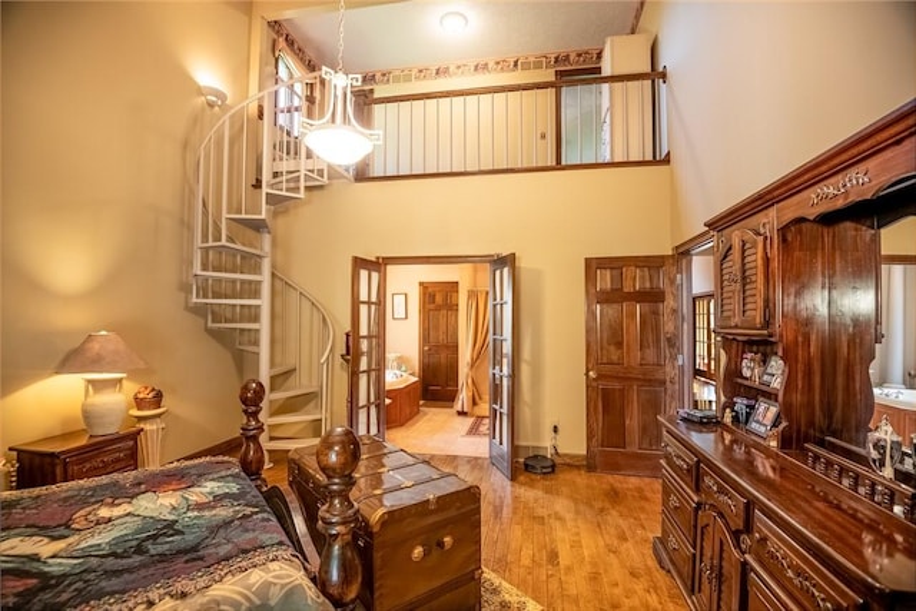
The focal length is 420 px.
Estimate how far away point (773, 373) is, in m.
2.025
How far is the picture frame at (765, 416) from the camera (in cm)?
198.9
